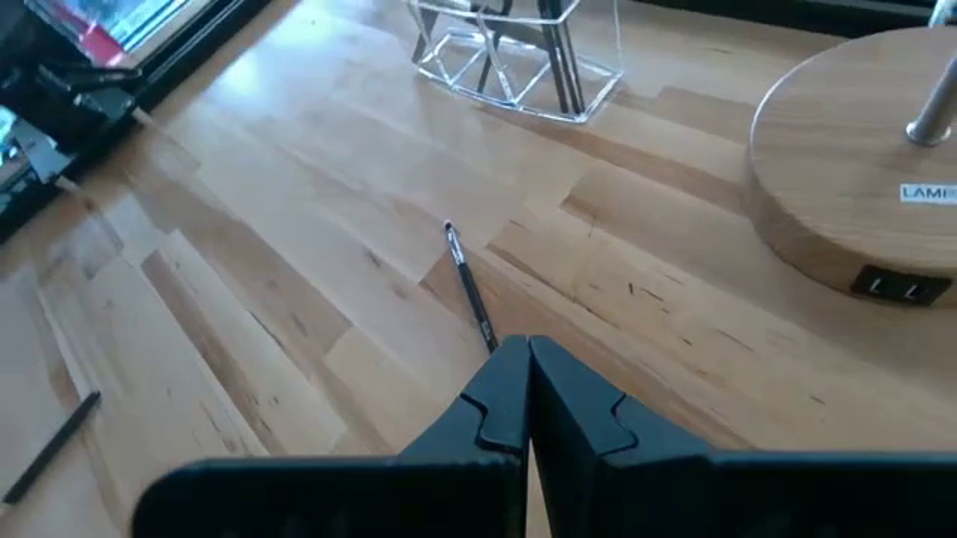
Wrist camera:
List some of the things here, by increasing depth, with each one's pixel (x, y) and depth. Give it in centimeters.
- round wooden lamp base: [838, 187], 21.8 cm
- black pencil: [474, 298], 28.8 cm
- black pencil: [551, 36], 29.7 cm
- clear wire holder: [561, 60], 31.0 cm
- black pencil: [77, 419], 34.8 cm

